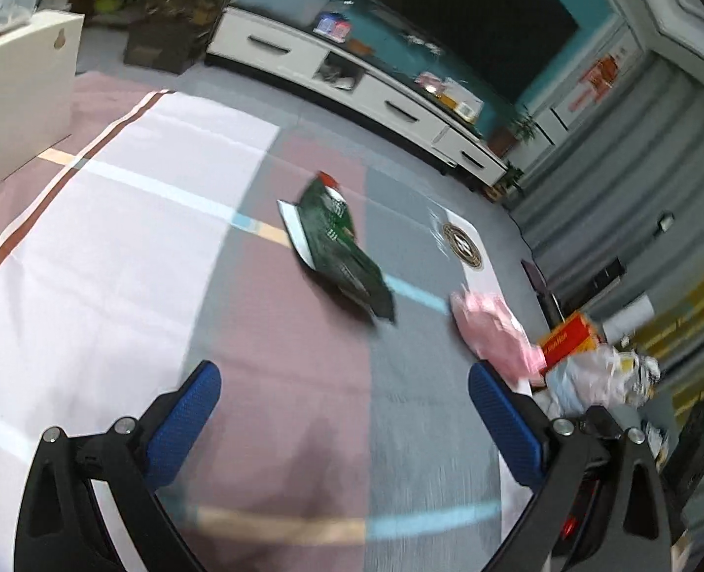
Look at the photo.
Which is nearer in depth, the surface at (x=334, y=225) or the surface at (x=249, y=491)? the surface at (x=249, y=491)
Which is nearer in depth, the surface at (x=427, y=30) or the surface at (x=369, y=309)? the surface at (x=369, y=309)
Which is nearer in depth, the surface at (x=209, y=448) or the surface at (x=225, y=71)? the surface at (x=209, y=448)
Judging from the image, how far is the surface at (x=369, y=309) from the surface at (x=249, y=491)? 16.0 centimetres
